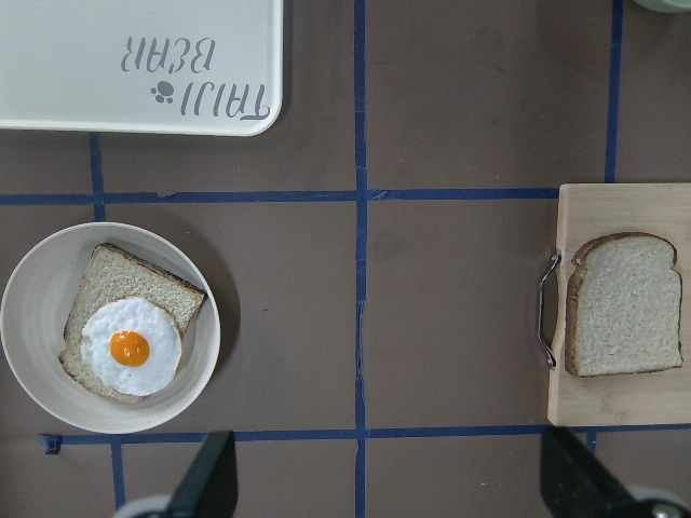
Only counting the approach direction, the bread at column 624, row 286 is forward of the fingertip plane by 30.4 centimetres.
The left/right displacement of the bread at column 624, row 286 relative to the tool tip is 24.4 centimetres right.
